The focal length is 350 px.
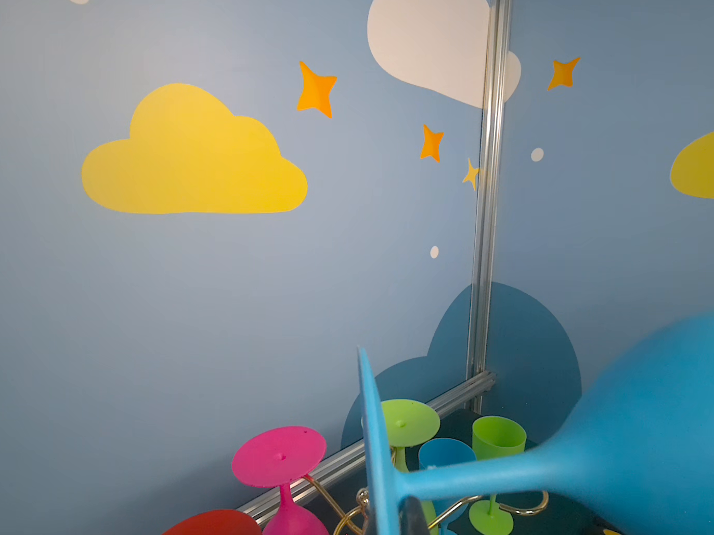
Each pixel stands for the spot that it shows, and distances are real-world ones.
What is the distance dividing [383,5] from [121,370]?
592mm

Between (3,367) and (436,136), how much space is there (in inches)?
26.51

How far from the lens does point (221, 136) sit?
1.524 ft

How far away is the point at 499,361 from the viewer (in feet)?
2.727

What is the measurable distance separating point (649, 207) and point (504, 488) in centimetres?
68.5

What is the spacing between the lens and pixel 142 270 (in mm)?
429

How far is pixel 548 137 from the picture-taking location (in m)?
0.700

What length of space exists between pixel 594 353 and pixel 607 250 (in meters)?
0.196

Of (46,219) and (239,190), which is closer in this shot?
(46,219)

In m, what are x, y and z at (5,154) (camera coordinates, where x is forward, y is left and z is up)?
(0.361, 0.308, 0.090)

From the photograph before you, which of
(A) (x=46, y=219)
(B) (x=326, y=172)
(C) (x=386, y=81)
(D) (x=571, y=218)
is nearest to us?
(A) (x=46, y=219)

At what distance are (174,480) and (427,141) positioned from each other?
2.139 ft

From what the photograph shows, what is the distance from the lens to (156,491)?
0.459m

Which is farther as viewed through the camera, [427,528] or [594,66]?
[594,66]

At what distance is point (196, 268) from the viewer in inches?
18.19

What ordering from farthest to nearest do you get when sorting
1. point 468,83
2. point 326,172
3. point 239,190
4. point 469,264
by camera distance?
point 469,264 > point 468,83 > point 326,172 > point 239,190

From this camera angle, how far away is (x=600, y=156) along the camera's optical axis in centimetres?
62.9

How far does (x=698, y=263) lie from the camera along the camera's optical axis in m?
0.525

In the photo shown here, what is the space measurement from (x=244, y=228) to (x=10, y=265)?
8.68 inches

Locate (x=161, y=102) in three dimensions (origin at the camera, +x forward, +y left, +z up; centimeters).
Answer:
(42.6, 20.5, 16.1)

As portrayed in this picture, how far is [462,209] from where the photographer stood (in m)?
0.777

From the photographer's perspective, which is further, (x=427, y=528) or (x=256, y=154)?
(x=256, y=154)

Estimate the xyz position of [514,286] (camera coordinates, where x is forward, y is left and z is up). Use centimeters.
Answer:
(78.4, -36.8, -4.6)
